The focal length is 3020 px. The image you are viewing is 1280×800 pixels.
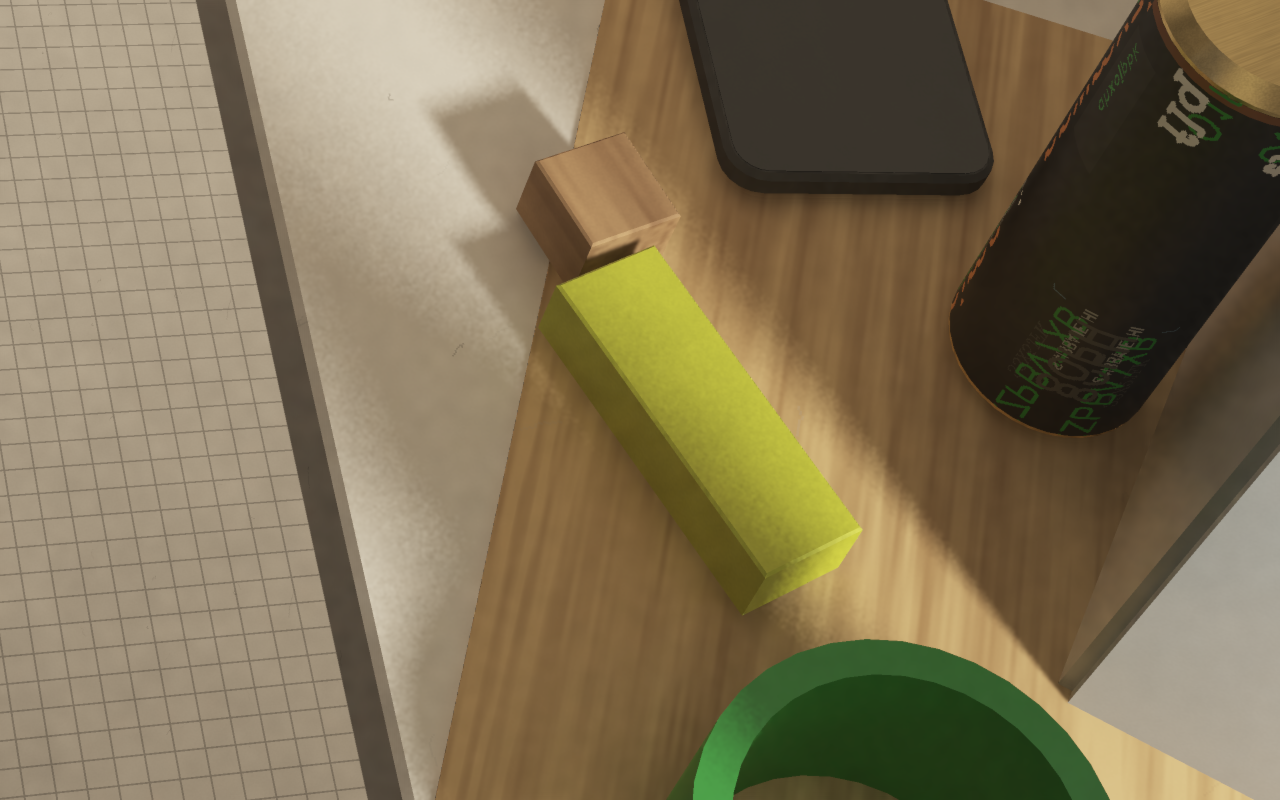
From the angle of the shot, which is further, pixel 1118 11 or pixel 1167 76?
pixel 1118 11

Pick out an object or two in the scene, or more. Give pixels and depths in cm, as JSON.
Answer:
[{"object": "block", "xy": [595, 206], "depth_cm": 70.2}]

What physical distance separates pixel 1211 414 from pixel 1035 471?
60mm

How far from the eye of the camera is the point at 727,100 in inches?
29.43

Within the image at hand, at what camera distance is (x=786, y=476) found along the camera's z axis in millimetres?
678

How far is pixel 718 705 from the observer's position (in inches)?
26.08

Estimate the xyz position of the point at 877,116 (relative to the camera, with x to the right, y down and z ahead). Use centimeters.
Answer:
(6.0, -7.1, 75.8)

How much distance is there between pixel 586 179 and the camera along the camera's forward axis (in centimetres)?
70.6

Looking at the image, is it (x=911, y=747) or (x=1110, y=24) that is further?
(x=1110, y=24)

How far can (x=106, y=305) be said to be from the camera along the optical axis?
4.707 feet

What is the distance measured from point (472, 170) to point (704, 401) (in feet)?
0.293

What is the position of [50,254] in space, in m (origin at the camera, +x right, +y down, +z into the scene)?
(-0.282, -0.070, 1.442)

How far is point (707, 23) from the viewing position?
0.760 metres

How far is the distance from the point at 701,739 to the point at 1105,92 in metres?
0.166

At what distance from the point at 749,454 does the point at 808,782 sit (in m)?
0.075

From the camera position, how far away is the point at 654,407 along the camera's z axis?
678 millimetres

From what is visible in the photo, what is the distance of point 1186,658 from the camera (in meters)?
0.659

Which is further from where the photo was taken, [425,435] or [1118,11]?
[1118,11]
